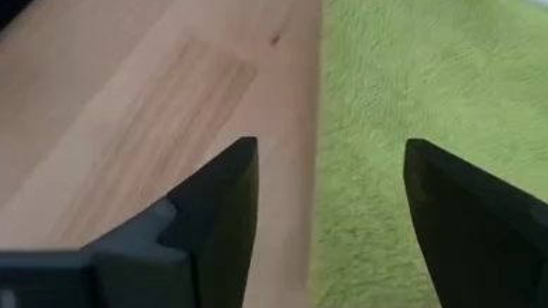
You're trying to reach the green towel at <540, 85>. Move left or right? right
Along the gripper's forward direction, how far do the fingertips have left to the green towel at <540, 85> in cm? 8.2 centimeters
